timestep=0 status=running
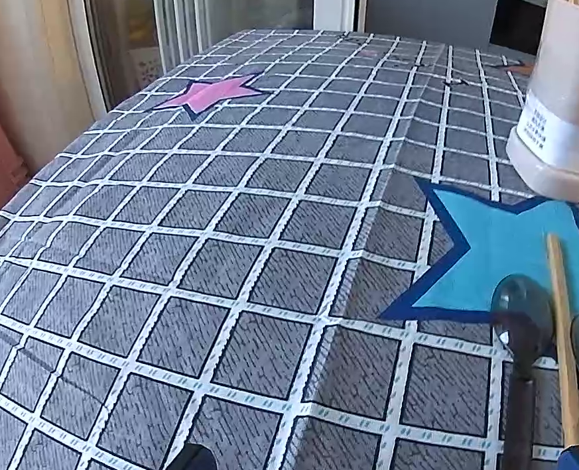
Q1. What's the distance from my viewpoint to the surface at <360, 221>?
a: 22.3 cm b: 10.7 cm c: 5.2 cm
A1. a

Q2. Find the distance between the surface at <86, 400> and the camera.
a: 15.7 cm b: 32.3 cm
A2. a

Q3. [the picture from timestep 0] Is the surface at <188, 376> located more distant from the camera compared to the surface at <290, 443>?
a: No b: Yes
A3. b

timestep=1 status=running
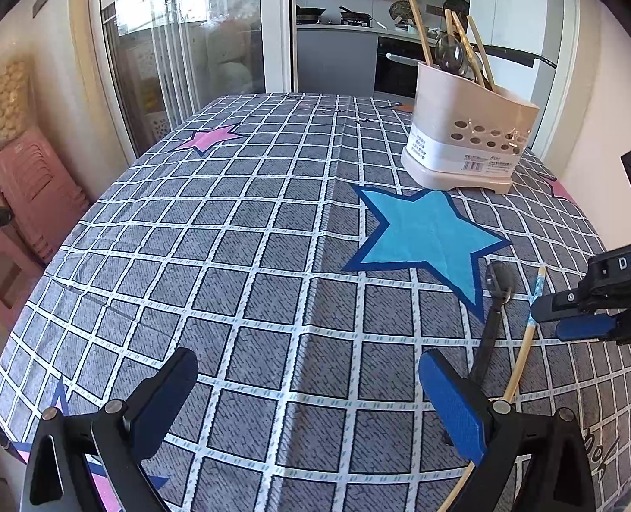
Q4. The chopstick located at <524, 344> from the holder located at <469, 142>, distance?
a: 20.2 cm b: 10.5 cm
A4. a

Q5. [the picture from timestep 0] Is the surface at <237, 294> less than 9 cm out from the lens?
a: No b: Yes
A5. a

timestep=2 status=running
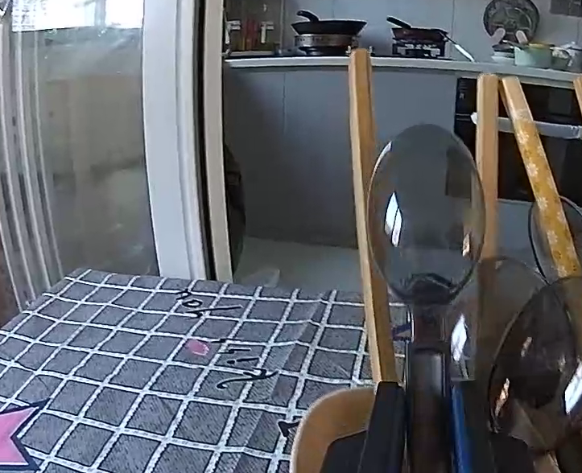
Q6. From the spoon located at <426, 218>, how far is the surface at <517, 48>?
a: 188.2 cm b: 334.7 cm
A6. a

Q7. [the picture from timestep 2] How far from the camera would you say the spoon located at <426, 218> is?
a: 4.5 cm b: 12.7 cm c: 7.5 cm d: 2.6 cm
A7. b

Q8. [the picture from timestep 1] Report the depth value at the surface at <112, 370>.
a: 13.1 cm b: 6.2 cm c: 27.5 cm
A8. a

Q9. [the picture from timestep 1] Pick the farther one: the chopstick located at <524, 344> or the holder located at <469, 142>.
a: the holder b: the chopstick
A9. a

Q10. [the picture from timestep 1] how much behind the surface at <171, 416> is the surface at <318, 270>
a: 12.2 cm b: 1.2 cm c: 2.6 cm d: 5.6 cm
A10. a

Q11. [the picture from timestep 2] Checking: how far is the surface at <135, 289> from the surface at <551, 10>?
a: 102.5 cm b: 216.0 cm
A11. b

